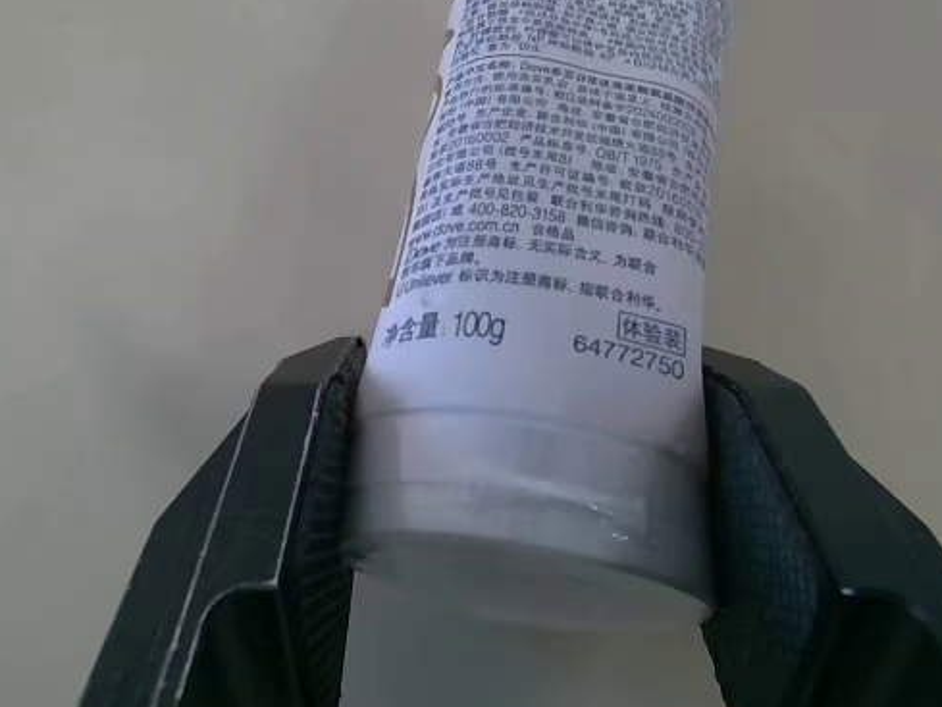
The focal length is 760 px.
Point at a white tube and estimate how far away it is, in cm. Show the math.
Pixel: (569, 195)
Edge pixels: (401, 233), (703, 246)
Apparent size = sqrt((703 - 401)**2 + (246 - 233)**2) = 302 px
Actual size ~ 3.6 cm
Depth = focal length * actual size / apparent size = 760 * 3.6 / 302 = 9.1 cm
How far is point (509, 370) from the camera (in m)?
0.076
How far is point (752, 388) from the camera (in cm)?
7.6
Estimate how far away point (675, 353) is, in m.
0.079
